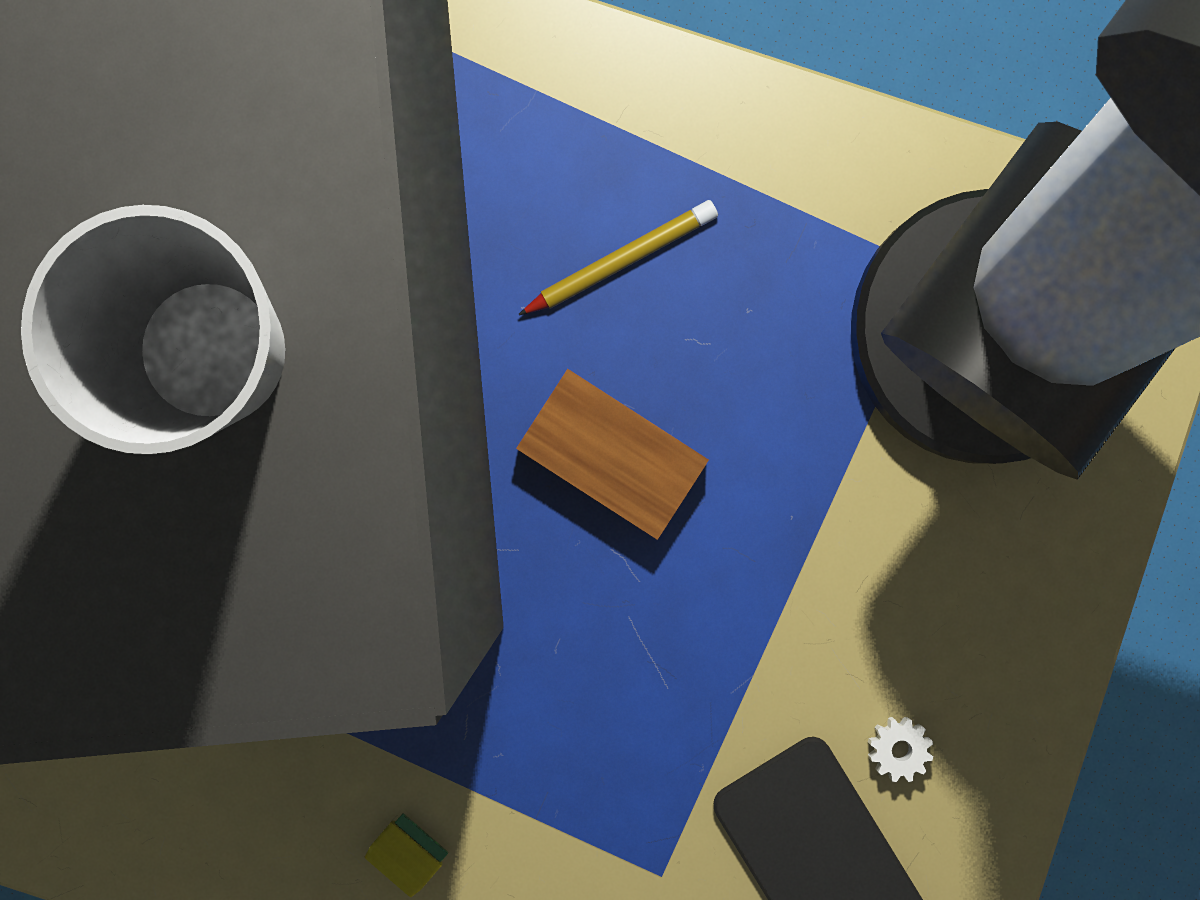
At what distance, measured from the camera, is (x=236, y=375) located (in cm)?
76.7

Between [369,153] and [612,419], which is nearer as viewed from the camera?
[369,153]

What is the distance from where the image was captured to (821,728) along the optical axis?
1229 millimetres

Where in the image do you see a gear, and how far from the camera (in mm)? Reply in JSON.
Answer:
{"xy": [910, 758], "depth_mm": 1214}

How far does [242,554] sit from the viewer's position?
770mm

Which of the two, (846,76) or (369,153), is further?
(846,76)

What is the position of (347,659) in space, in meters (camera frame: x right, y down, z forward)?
(-0.083, 0.069, 0.770)

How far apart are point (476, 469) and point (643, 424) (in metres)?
0.13

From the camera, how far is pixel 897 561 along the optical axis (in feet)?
4.04

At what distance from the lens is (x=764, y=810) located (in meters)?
1.22

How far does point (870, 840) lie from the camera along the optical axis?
1220 millimetres

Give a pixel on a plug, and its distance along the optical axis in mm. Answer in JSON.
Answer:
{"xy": [406, 855], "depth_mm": 1217}

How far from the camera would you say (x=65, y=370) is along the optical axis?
68.5 centimetres

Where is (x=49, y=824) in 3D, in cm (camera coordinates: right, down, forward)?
(-28.8, 19.6, 122.8)

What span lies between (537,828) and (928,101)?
0.93 metres

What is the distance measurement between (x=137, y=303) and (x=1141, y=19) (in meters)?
0.40

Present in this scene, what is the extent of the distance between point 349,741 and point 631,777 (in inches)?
5.85

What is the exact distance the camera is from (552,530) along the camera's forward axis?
4.035 ft

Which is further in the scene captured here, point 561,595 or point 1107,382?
point 561,595
